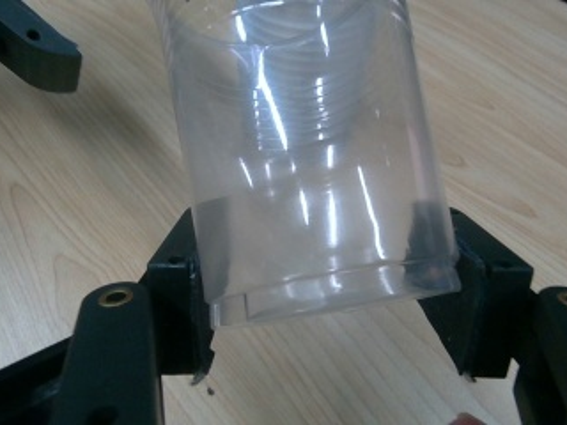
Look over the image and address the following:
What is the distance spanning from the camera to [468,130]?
0.867 feet

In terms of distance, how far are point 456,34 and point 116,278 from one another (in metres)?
0.325

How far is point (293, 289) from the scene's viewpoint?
0.069 meters

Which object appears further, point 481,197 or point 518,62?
point 518,62

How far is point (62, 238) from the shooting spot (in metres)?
0.202

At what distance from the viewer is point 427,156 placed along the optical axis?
0.251ft

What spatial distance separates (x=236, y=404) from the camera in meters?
0.164

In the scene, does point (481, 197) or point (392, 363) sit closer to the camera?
point (392, 363)

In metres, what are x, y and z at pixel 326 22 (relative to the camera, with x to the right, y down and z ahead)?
(0.008, -0.034, 0.069)

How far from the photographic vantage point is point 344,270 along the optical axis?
6.9cm

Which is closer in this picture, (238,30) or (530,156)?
(238,30)

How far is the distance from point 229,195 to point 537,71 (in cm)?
33.3

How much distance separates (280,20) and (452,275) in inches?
2.28

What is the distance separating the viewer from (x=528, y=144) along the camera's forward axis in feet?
0.852

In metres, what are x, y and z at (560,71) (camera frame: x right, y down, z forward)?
(0.222, -0.113, 0.307)

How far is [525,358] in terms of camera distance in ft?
0.230

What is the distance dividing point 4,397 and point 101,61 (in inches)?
10.91
